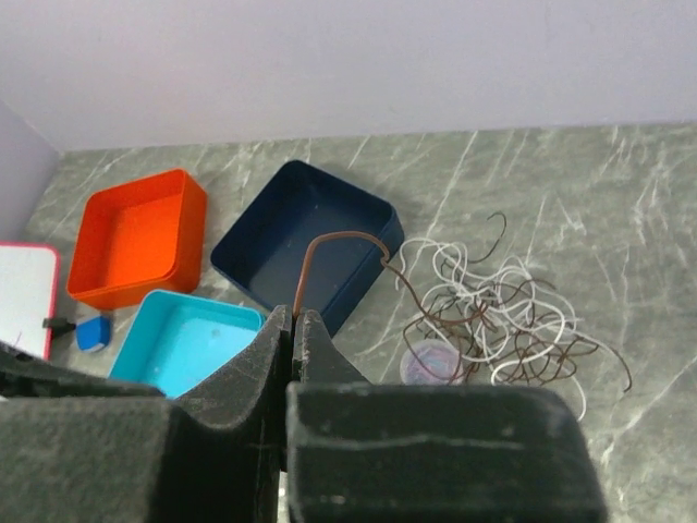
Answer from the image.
Splitting the image down the middle and listing items per half, on which half's list, left or right, does the blue eraser appear? Return JSON. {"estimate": "left"}
Would turning the camera to the right make the blue eraser drift toward the edge of the frame? Return JSON. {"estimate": "yes"}
